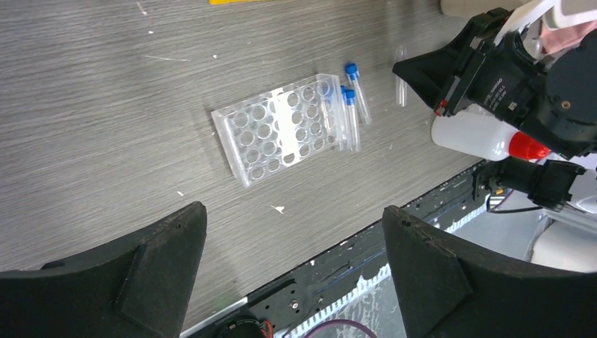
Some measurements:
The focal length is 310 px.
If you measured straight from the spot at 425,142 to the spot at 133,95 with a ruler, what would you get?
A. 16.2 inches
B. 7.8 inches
A.
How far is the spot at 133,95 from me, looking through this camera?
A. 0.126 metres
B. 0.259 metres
B.
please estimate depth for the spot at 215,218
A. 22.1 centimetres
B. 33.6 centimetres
B.
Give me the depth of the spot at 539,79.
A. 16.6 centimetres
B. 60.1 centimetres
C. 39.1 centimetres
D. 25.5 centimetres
D.
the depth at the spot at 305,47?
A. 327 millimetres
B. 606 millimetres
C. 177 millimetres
A.
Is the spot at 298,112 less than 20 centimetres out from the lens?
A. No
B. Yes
A.
